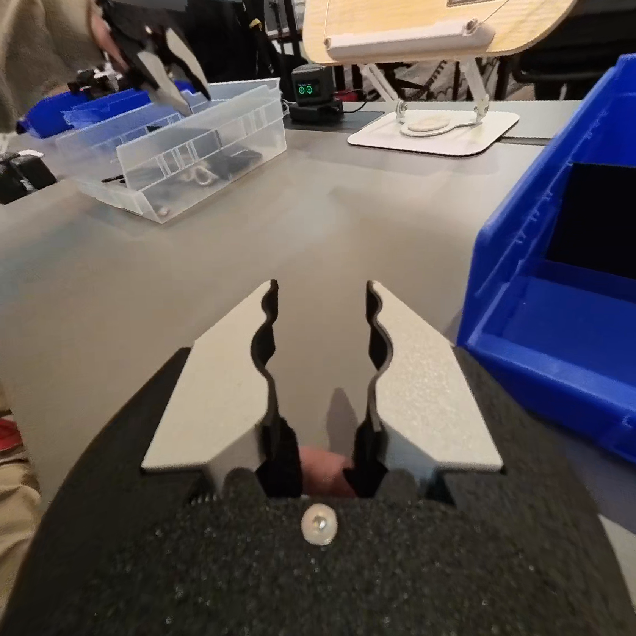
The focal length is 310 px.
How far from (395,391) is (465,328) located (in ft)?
0.266

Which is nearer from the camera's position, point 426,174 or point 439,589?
point 439,589

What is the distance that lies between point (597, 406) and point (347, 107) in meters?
0.737

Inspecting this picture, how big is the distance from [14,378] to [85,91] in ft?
4.060

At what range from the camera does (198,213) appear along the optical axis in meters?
0.429

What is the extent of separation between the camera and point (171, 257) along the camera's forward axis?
0.361 m

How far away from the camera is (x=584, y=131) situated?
0.200 metres

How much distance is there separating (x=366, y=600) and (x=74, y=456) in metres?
0.238

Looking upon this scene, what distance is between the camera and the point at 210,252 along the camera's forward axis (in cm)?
35.2

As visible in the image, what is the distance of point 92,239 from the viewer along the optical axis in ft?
1.441

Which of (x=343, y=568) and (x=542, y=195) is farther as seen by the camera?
(x=542, y=195)

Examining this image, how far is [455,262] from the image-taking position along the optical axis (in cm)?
26.1

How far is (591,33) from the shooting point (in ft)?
3.906

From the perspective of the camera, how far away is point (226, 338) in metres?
0.097

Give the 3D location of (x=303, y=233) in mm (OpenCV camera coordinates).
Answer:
(-15, -95, 341)

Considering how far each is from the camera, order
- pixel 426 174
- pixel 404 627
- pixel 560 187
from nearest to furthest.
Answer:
pixel 404 627, pixel 560 187, pixel 426 174

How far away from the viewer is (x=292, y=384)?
0.210 metres

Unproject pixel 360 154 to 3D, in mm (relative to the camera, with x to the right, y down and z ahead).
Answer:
(67, -255, 468)

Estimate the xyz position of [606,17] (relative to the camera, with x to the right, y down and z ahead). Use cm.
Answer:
(112.3, -117.1, 114.1)

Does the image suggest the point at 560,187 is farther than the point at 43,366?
No

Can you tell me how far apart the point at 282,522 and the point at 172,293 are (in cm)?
30.1

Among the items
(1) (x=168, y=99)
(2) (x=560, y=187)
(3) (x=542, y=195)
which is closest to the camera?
(3) (x=542, y=195)

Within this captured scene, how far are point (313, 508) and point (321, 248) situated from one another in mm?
283
